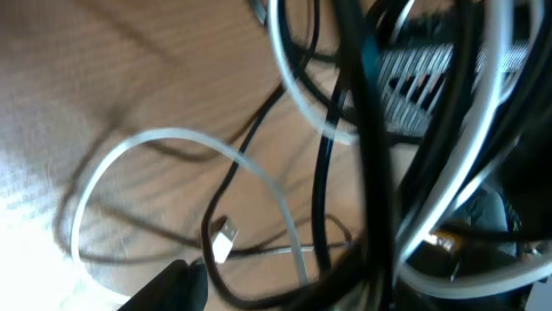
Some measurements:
Please estimate how far point <417, 72> lies from point <314, 47>. (in millimetres)
=> 161 mm
Please estimate how far point <287, 144> lies from point <423, 42>. (in millimetres)
=> 170 mm
Please estimate how far point <143, 117> lies from point <215, 80>. (in millimetres)
=> 48 mm
Which is at a greater distance from the camera, point <215, 80> or point <314, 47>?
=> Point <314, 47>
Checking: how far is point <417, 72> from my camera right now in millimetres?
=> 118 mm
Looking at this photo, what's the depth of point <287, 144> in millimetres?
=> 278 mm
If I'm looking through this camera, how far away is point <423, 42> in millimetres?
=> 114 mm
In this picture, how far from the camera is point <106, 108> in millimetres?
=> 168 mm
